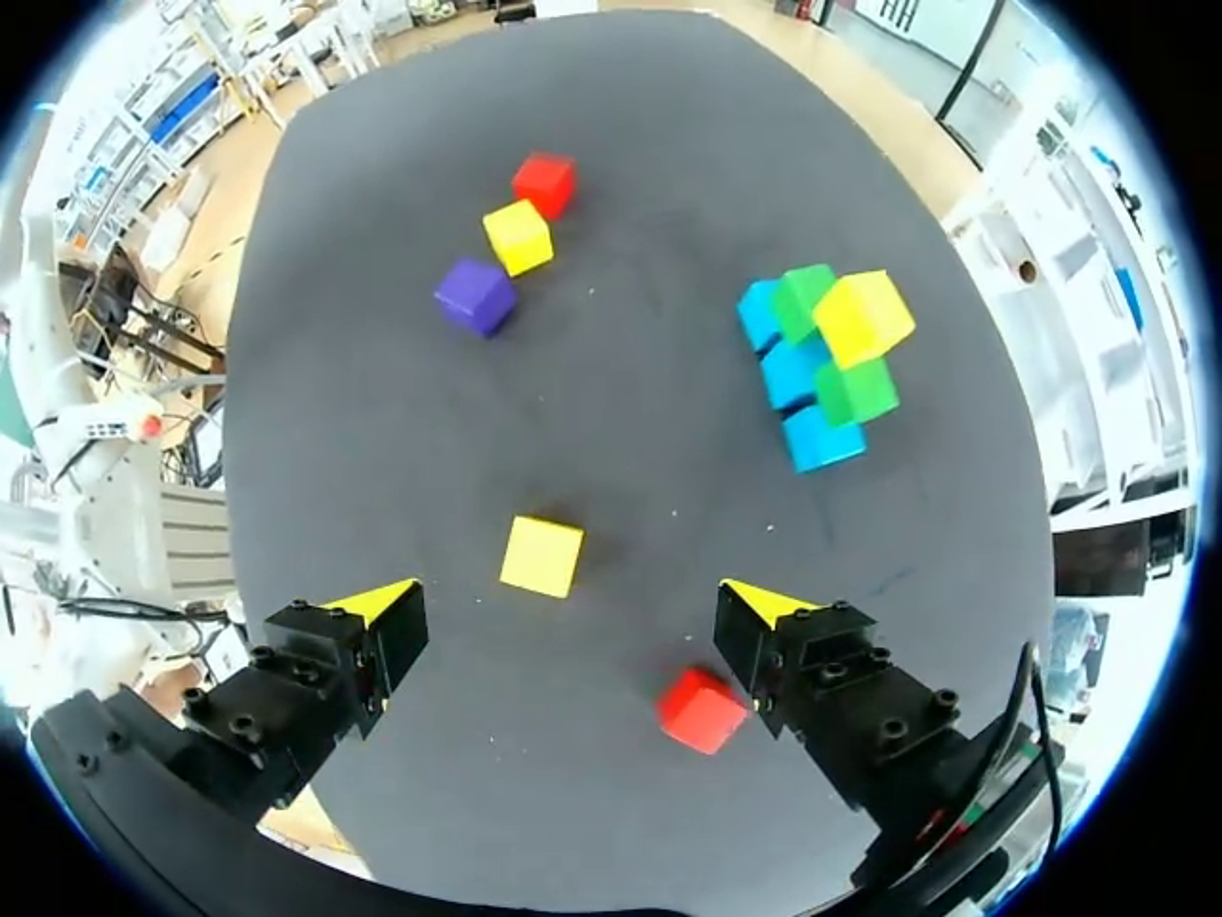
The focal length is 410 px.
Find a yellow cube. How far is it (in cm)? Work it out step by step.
Position in the image: (541, 554)
Edge pixels: (508, 547), (575, 565)
Size in the image = √((575 − 508)² + (565 − 547)²) = 69 px
Physical size ≈ 2.9 cm
Depth = focal length × physical size ÷ size in the image = 410 × 2.9 ÷ 69 = 17.2 cm
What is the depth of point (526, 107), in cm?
27.1
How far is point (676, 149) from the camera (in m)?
0.251
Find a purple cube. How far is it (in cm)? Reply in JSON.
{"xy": [478, 295], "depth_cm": 19.6}
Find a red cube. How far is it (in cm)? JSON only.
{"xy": [701, 711], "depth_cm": 14.8}
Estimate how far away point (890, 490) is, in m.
0.193
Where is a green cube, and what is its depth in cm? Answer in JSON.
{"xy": [860, 392], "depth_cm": 14.8}
